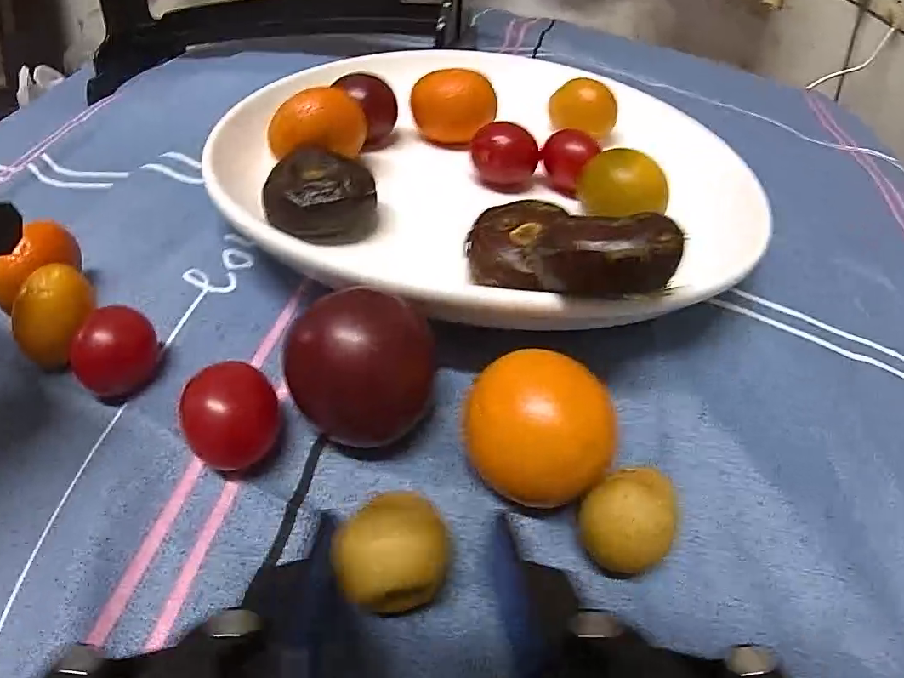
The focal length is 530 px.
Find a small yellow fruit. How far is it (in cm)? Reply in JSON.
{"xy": [389, 552], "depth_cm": 10.6}
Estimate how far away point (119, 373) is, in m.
0.146
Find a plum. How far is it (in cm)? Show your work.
Pixel: (359, 367)
Edge pixels: (347, 446), (369, 289)
Size in pixels = sqrt((369 - 347)**2 + (446 - 289)**2) = 159 px
Physical size ~ 4.0 cm
Distance = focal length * physical size / size in pixels = 530 * 4.0 / 159 = 13.3 cm
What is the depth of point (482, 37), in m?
0.420
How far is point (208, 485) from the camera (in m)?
0.138
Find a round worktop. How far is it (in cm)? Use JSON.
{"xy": [838, 427], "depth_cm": 14.6}
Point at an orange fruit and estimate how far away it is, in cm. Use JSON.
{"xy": [541, 427], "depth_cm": 11.5}
